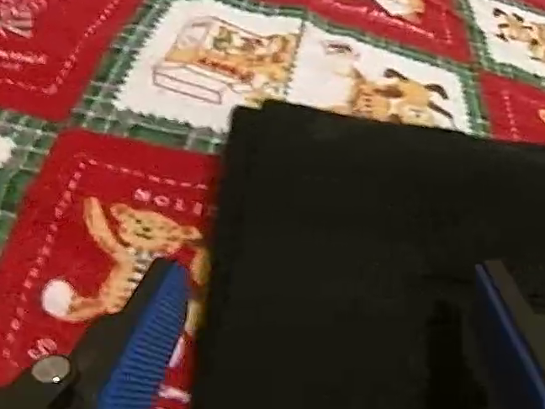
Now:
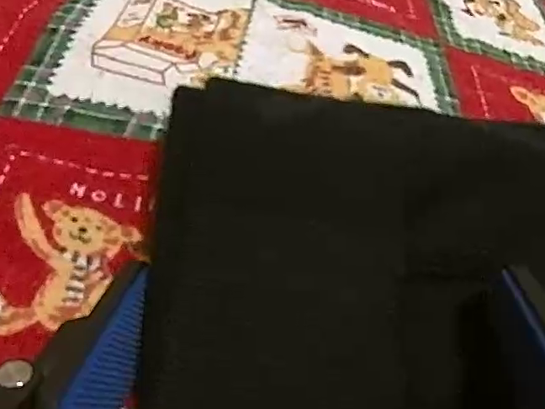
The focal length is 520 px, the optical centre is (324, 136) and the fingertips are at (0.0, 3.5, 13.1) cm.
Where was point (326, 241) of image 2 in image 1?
[360, 252]
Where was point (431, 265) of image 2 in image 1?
[452, 278]
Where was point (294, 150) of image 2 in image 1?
[335, 169]
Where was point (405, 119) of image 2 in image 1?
[432, 137]
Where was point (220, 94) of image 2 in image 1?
[270, 116]
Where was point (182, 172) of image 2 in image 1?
[236, 184]
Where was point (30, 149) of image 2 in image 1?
[98, 158]
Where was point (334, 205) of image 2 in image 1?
[368, 220]
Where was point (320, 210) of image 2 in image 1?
[356, 224]
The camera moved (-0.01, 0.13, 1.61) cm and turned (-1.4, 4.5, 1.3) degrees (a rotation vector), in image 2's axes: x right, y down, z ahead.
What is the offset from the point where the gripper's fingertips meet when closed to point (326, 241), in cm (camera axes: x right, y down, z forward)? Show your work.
In image 1: (360, 252)
Lens distortion: small
Without the rotation = (360, 252) rotated by (1.4, -4.5, -1.3) degrees = (321, 238)
Parallax in x = 321 - 326 = -5 px, too small to triangulate
Depth by eye: about 10.9 cm
Right of the camera = (x - centre x) * depth / focal length = (326 - 324) * 10.9 / 520 = 0.0 cm
Down from the camera = (y - centre y) * depth / focal length = (241 - 136) * 10.9 / 520 = 2.2 cm
From the fingertips = (right, down, depth) - fingertips = (0.0, 2.2, 10.9) - (0.0, 3.5, 13.1) = (0.0, -1.3, -2.2) cm
Between the fingers? maybe
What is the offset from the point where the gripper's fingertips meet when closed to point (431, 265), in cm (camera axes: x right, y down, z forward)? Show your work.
In image 1: (452, 278)
Lens distortion: too large to triangulate
Depth by eye: about 11.6 cm
Right of the camera: about 2.5 cm
Down from the camera: about 3.0 cm
From the fingertips = (right, down, depth) - fingertips = (2.5, 3.0, 11.6) - (0.0, 3.5, 13.1) = (2.5, -0.5, -1.5) cm
Between the fingers? maybe
